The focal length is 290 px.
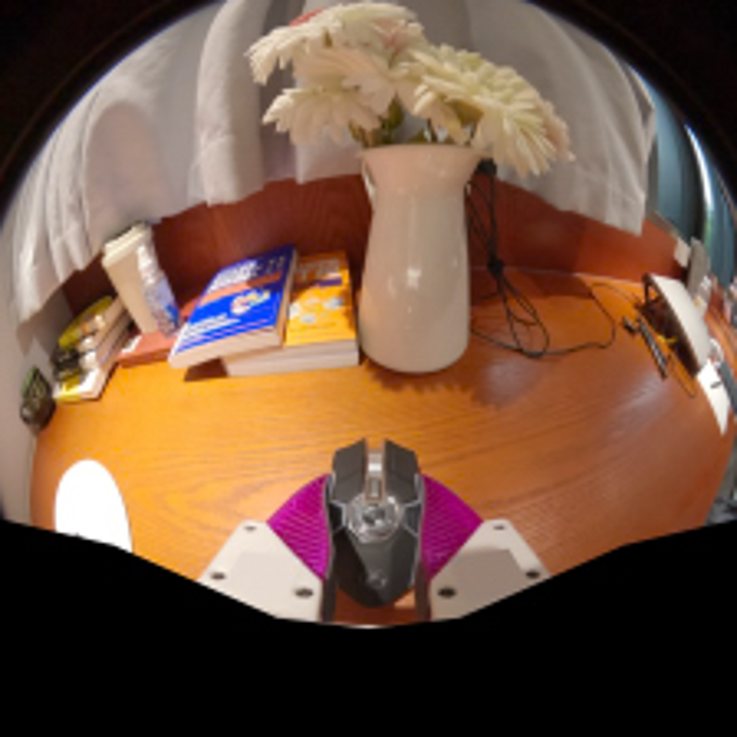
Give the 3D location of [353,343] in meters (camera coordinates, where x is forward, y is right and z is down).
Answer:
(0.293, -0.016, -0.024)

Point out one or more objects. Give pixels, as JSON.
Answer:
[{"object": "thin dark cable", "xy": [547, 340]}]

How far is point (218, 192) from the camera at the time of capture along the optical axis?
209 mm

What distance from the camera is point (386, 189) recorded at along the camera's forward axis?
7.77 inches

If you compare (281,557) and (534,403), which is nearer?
(281,557)

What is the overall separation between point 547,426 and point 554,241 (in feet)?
1.32

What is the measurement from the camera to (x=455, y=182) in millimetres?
181

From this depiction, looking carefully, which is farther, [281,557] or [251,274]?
[251,274]

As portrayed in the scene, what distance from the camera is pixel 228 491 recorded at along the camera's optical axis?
0.21 meters

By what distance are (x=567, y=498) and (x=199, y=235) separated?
1.929 ft

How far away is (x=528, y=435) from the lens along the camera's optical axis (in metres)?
0.24

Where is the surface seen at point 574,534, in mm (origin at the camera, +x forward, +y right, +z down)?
(163, 176, 143)

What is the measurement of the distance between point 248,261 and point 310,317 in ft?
0.63

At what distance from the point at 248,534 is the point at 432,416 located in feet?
0.68

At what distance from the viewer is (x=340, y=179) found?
35.1cm

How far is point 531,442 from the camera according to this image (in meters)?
0.23

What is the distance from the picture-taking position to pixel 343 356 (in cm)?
30.4

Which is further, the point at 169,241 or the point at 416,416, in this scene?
the point at 169,241
